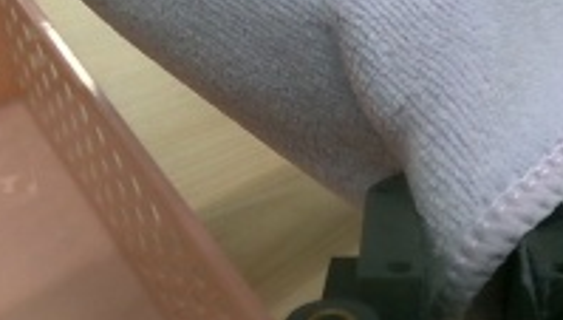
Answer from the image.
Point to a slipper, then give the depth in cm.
slipper not found
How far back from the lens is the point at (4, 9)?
about 31.9 cm
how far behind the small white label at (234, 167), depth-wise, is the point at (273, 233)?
no small white label in this image
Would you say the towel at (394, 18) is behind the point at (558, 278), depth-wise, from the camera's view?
yes
